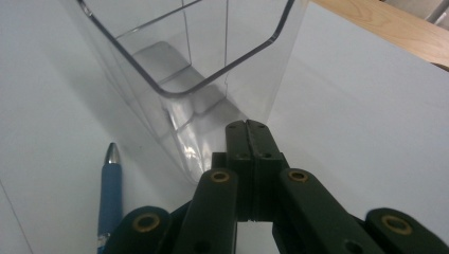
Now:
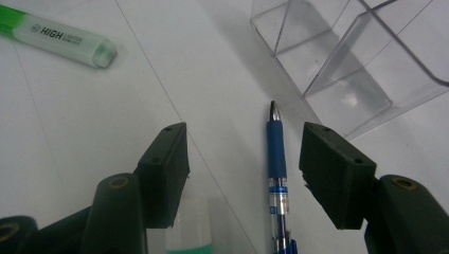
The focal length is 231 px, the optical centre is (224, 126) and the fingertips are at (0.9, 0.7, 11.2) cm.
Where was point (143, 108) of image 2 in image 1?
out of view
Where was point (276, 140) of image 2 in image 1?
[109, 186]
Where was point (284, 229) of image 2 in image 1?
out of view
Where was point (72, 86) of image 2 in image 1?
out of view
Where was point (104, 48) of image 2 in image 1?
out of view
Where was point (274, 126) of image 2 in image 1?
[107, 170]
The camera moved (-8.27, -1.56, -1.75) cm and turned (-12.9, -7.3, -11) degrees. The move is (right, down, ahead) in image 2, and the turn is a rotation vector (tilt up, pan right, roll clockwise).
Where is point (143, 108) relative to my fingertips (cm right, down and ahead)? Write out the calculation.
In image 1: out of view, so can't triangulate
Depth by eye ≈ 17.3 cm
Right of the camera = (x - centre x) · depth / focal length = (143 - 224) · 17.3 / 231 = -6.1 cm
Down from the camera = (y - centre y) · depth / focal length = (108 - 126) · 17.3 / 231 = -1.3 cm
From the fingertips = (right, down, depth) - fingertips = (-6.1, -1.3, 17.3) - (0.9, 0.7, 11.2) = (-7.0, -2.0, 6.1) cm
Would the fingertips close on that exact spot? no
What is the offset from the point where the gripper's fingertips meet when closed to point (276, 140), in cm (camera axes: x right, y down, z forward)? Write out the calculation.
In image 1: (109, 186)
Lens distortion: small
Corrected for the turn = (109, 186) rotated by (12.9, 7.3, 11) degrees = (142, 113)
Disparity in x = 142 - 276 = -134 px
Pixels from centre = 142 - 224 = -82 px
Depth = (focal length · move right - pixels from centre · move ahead) / disparity = (231 · (-8.27) - (-82) · (-1.75)) / (-134) = (-1910.37 - 143.5) / (-134) = -2053.87 / (-134) = 15.3 cm
Right of the camera = (x - centre x) · depth / focal length = (276 - 224) · 15.3 / 231 = 3.4 cm
Down from the camera = (y - centre y) · depth / focal length = (140 - 126) · 15.3 / 231 = 0.9 cm
From the fingertips = (right, down, depth) - fingertips = (3.4, 0.9, 15.3) - (0.9, 0.7, 11.2) = (2.5, 0.2, 4.1) cm
Would the fingertips close on that exact spot? no
